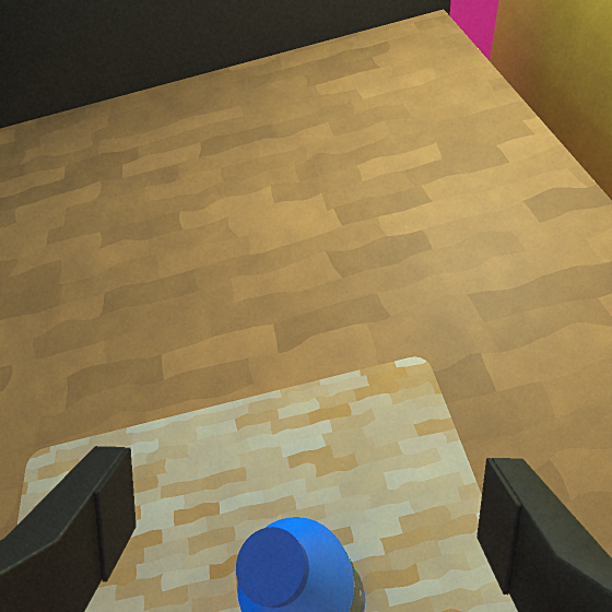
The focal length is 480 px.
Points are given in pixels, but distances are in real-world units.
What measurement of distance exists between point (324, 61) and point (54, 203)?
47.2 centimetres

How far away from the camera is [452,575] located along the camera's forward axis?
358mm

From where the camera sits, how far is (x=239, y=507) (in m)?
0.409

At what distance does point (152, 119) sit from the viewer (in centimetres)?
76.8

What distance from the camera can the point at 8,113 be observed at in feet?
2.647

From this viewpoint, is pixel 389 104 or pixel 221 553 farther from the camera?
pixel 389 104

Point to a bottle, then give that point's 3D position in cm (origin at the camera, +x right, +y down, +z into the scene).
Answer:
(286, 571), at (-0.8, 11.2, 20.4)

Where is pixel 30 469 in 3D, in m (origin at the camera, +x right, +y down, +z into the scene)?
(-0.261, 0.155, 0.459)

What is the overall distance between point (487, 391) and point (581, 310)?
0.129m

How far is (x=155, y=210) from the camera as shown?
0.643 m

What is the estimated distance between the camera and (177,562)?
0.393m

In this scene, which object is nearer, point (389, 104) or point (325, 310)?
point (325, 310)

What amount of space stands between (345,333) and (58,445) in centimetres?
30.0

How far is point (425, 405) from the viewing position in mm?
435

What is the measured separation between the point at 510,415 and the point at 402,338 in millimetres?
119

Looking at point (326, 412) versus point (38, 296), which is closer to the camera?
point (326, 412)

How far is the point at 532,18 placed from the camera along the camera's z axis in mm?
770

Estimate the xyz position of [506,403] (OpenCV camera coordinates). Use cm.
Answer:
(17.6, 8.6, 42.5)
